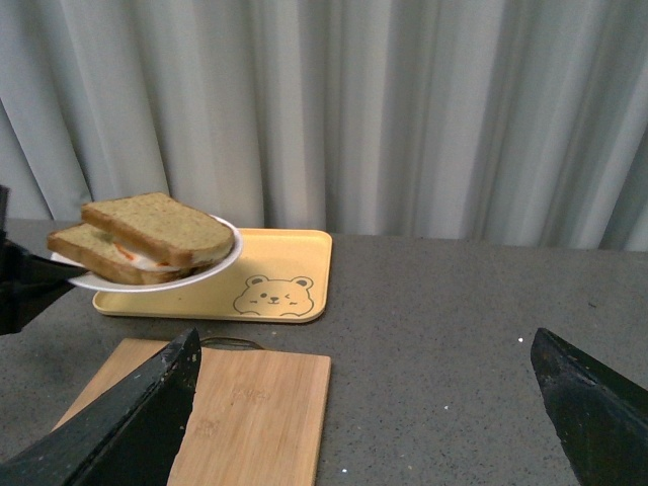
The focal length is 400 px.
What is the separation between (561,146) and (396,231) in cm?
29.5

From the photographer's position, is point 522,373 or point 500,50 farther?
point 500,50

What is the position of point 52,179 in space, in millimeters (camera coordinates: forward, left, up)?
(691, 471, 119)

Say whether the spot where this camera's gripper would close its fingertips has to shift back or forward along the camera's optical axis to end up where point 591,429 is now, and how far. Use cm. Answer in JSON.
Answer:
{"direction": "back", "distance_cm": 2.1}

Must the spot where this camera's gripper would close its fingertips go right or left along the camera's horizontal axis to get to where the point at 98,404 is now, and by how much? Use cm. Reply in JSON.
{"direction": "left", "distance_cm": 4.8}

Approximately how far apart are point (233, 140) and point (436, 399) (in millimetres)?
477

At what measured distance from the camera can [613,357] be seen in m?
0.457

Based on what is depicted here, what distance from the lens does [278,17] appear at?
1.812ft

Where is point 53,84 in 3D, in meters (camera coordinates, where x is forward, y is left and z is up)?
(0.637, 0.433, 0.261)

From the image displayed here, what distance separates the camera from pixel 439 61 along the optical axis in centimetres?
59.2

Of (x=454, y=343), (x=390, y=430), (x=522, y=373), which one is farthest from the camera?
(x=454, y=343)

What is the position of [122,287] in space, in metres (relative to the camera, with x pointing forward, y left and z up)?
(0.397, 0.201, -0.039)

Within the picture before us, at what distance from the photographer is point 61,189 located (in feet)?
2.312

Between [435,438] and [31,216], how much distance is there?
31.40 inches

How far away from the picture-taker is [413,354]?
1.506 feet

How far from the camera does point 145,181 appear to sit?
0.687 m

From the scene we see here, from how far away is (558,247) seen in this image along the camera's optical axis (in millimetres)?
676

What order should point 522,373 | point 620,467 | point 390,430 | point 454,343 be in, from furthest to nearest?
1. point 454,343
2. point 522,373
3. point 390,430
4. point 620,467

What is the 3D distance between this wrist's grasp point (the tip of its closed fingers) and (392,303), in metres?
0.450

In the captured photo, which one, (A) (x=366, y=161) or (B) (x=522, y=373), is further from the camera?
(A) (x=366, y=161)

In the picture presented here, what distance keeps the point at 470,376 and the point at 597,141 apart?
1.437 ft

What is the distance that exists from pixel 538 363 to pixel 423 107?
23.86 inches

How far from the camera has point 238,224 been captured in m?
0.722

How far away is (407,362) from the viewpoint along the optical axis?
0.449 meters

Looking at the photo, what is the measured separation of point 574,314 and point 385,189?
33.2 cm

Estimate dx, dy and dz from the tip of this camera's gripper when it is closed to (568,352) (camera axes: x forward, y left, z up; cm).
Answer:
(-1.3, -4.5, 0.0)

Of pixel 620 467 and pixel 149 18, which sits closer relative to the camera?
pixel 620 467
